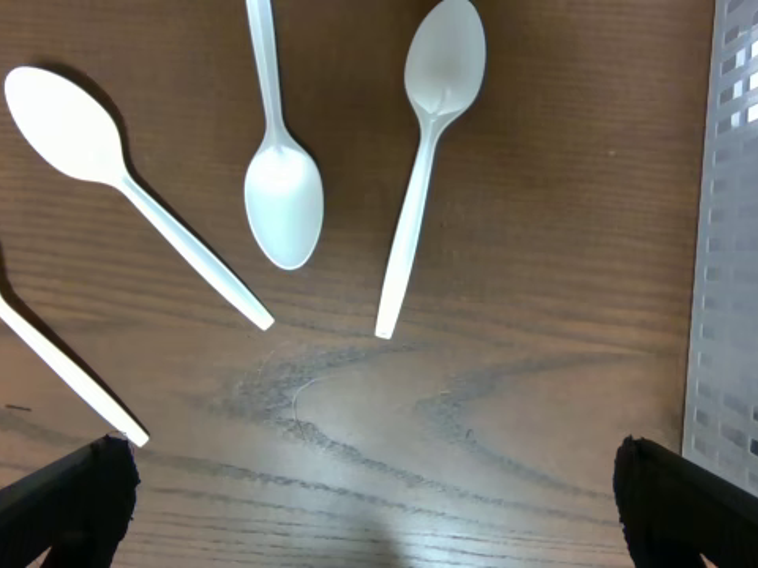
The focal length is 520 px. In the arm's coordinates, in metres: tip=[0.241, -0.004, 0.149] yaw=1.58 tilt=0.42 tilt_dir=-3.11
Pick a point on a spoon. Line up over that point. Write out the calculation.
Spoon: pixel (65, 123)
Going straight down, the gripper lands at: (371, 342)
Gap right in the picture ≈ -0.147 m
Gap up in the picture ≈ 0.105 m
Picture right, in the arm's axes = (cos(yaw), sin(yaw)) = (cos(1.58), sin(1.58)) = (-0.009, 1.000)
Picture up, in the arm's axes = (-sin(yaw), cos(yaw)) = (-1.000, -0.009)
Move = gap right * picture right + gap up * picture up = -0.147 * (-0.009, 1.000) + 0.105 * (-1.000, -0.009) = (-0.104, -0.148) m
Goal = tip + move = (0.241, -0.004) + (-0.104, -0.148) = (0.137, -0.152) m
Length of the move = sqrt((-0.104)^2 + (-0.148)^2) = 0.181 m
Lined up before moving (within 0.02 m)? 0.181 >= 0.02, so no
